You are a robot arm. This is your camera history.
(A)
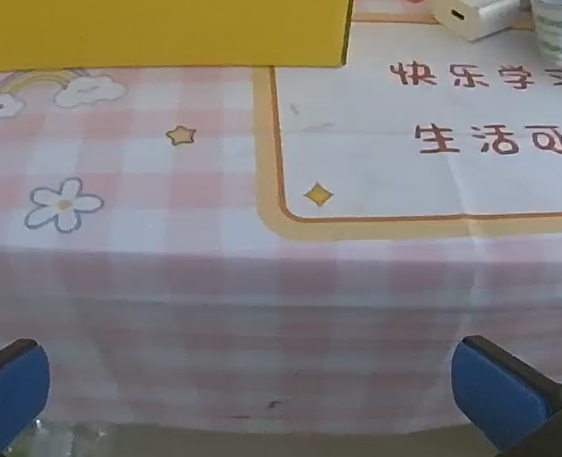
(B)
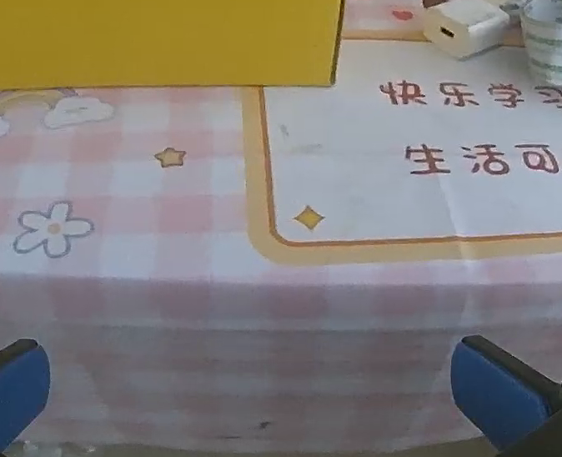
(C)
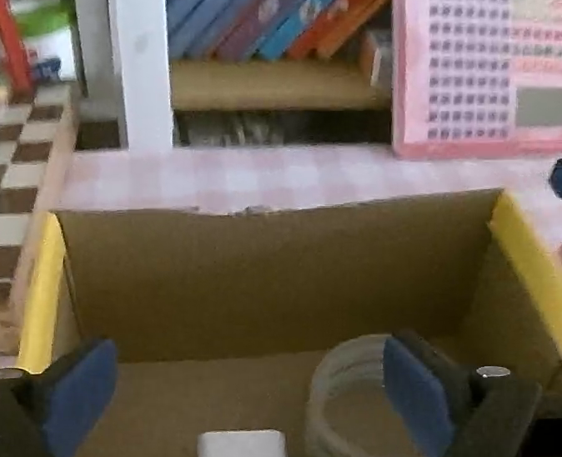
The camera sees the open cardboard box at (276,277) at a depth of 32.9 centimeters.
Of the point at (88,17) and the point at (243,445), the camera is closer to the point at (243,445).
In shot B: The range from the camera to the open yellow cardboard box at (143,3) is 33.4 centimeters.
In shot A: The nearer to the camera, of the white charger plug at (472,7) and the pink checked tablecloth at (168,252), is the pink checked tablecloth.
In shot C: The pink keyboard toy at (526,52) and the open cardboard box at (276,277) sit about 37.0 centimeters from each other.
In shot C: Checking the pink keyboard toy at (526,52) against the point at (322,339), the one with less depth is the point at (322,339).
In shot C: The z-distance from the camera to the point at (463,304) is 36.6 centimeters.
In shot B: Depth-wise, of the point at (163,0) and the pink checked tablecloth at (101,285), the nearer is the pink checked tablecloth at (101,285).
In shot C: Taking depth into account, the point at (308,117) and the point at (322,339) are 29.0 centimeters apart.
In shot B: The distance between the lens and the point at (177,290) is 28.5 centimeters.
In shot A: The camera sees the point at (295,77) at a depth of 37.9 centimeters.
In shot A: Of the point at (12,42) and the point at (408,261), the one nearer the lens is the point at (408,261).
